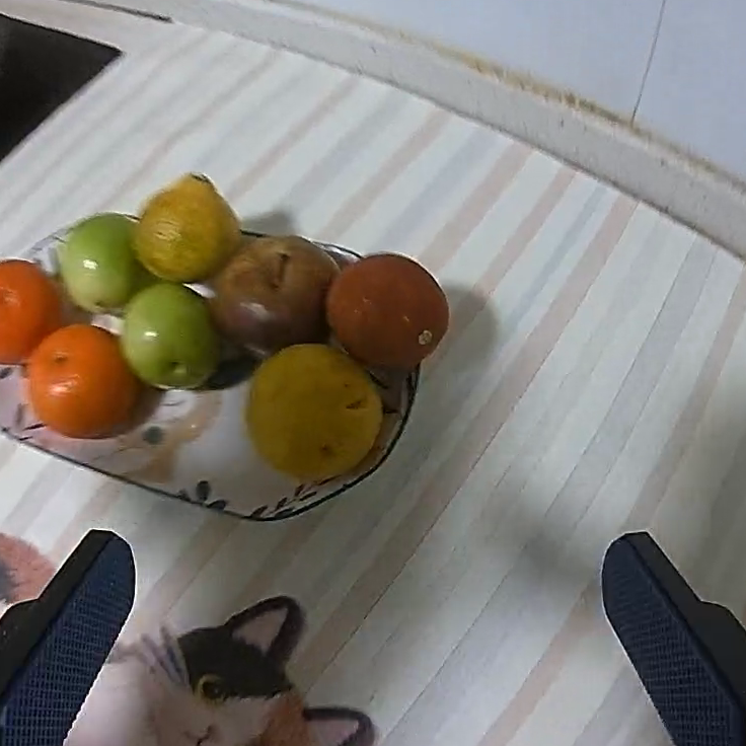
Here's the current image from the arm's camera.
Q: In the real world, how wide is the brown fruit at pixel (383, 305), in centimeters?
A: roughly 5.5 centimeters
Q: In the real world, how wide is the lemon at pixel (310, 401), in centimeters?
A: roughly 6.2 centimeters
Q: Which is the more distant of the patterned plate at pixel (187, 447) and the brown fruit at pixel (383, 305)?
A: the patterned plate
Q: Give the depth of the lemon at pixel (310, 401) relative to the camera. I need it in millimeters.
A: roughly 267 millimeters
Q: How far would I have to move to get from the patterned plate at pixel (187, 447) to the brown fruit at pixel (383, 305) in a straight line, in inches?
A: roughly 5.3 inches
